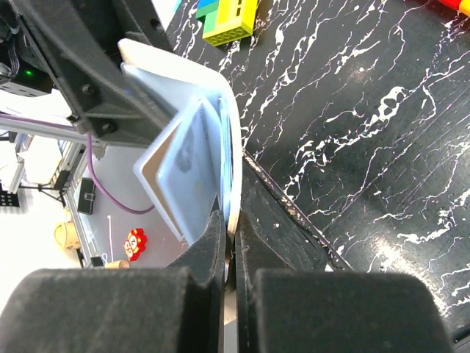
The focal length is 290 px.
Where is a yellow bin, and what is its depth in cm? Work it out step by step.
Position in the image: (66, 235)
Edge pixels: (62, 223), (69, 248)
Size in the image = sqrt((69 - 62)^2 + (248 - 223)^2) = 26 px
True size ≈ 21.8 cm
Distance from the camera = focal length * true size / size in the image = 290 * 21.8 / 26 = 243.2 cm
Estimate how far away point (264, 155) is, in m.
0.47
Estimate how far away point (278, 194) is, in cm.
44.4
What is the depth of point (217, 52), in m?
0.56
